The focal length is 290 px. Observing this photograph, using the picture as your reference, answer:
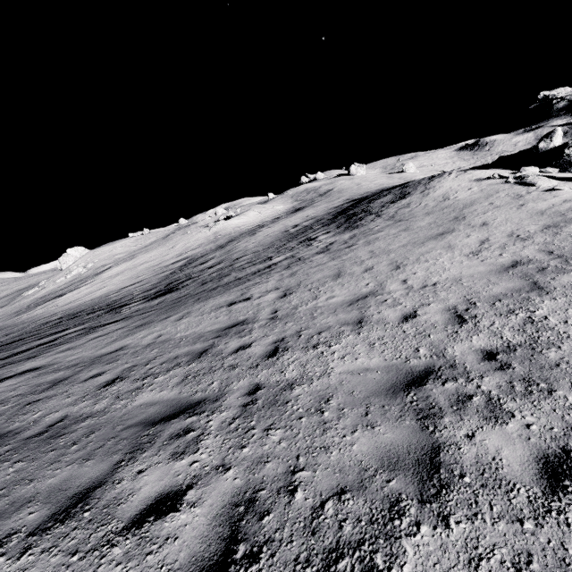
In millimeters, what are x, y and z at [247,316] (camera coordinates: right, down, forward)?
(-1289, 1023, 9484)

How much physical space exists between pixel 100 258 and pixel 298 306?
47.7m

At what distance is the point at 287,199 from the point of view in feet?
196

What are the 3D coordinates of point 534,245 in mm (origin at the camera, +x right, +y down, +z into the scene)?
(7757, -1272, 8945)

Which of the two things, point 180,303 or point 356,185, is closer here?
point 180,303

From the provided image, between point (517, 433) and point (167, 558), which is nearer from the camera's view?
point (167, 558)

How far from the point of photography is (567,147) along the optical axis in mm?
17391

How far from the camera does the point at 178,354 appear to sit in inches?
306

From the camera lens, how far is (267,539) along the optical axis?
2.64 m

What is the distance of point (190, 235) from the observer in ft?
138

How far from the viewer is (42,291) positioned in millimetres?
40531

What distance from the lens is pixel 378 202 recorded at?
22.6 meters

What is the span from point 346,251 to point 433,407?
1049cm

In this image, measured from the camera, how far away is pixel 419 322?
6422 mm

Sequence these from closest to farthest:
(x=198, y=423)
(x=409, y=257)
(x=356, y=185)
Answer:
1. (x=198, y=423)
2. (x=409, y=257)
3. (x=356, y=185)

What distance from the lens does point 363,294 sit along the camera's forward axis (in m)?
8.74

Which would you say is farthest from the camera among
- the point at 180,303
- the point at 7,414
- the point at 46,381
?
the point at 180,303

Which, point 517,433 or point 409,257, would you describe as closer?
point 517,433

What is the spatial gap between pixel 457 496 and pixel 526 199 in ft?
50.6

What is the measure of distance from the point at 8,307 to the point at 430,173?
6909cm

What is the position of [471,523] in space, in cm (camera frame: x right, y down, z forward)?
(159, 204, 246)

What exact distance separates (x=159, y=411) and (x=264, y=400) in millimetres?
2024

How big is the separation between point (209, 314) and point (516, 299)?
909 cm
